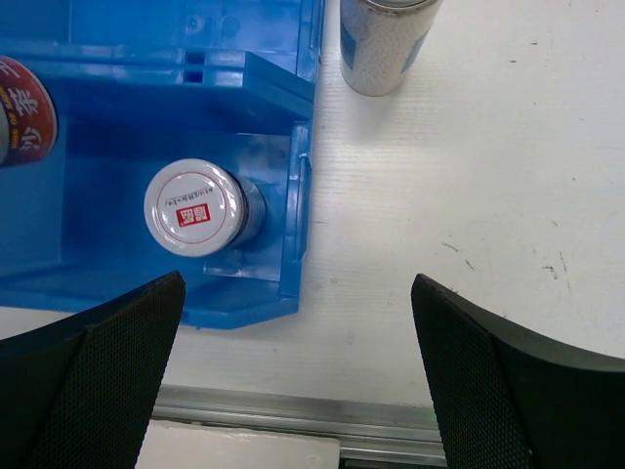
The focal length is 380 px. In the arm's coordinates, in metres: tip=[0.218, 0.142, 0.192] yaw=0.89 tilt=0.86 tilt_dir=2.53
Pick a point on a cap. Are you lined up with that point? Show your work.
Cap: at (193, 205)
Where the gripper would land, going straight down: (323, 253)
Gap right in the picture ≈ -0.075 m
Gap up in the picture ≈ 0.036 m
Picture right, in the arm's axes = (cos(yaw), sin(yaw)) = (cos(0.89), sin(0.89)) = (0.629, 0.777)
Picture up, in the arm's axes = (-sin(yaw), cos(yaw)) = (-0.777, 0.629)
Move = gap right · picture right + gap up · picture up = -0.075 · (0.629, 0.777) + 0.036 · (-0.777, 0.629) = (-0.075, -0.036) m
Goal = tip + move = (0.218, 0.142) + (-0.075, -0.036) = (0.143, 0.106) m
Length of the move = √((-0.075)² + (-0.036)²) = 0.083 m
Lined up (within 0.02 m)? 0.083 ≥ 0.02, so no
